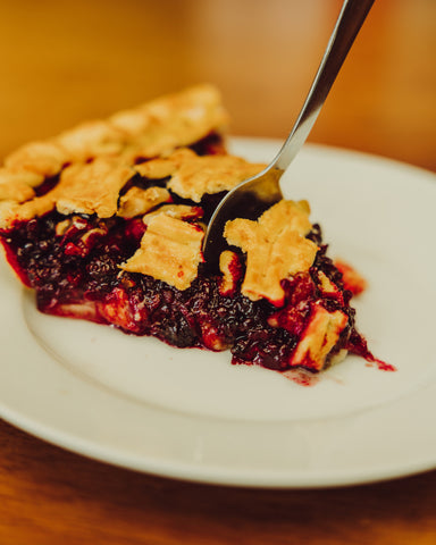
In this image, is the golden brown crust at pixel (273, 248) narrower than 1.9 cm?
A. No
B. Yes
A. No
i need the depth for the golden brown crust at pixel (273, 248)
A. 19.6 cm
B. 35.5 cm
B. 35.5 cm
